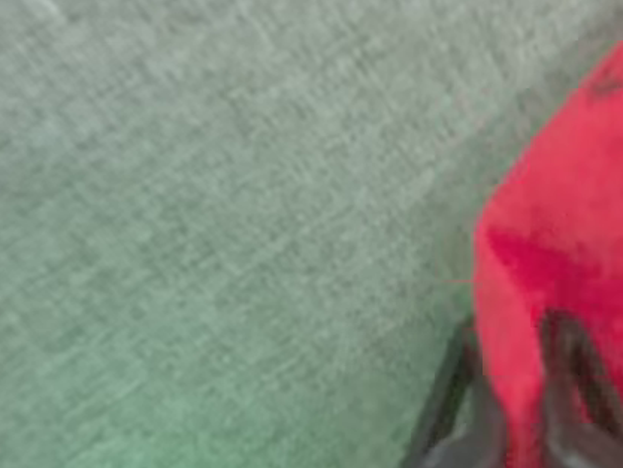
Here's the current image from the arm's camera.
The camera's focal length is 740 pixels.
Need depth of point (x=305, y=344) from the camera. Give it in centimeters.
Answer:
Roughly 10.4 cm
Please compute the straight-line distance between point (x=15, y=399) and point (x=290, y=446). Give it in centimeters.
Answer:
Roughly 3.9 cm
depth of point (x=87, y=292)
Give it in centimeters.
Answer:
Roughly 11.1 cm
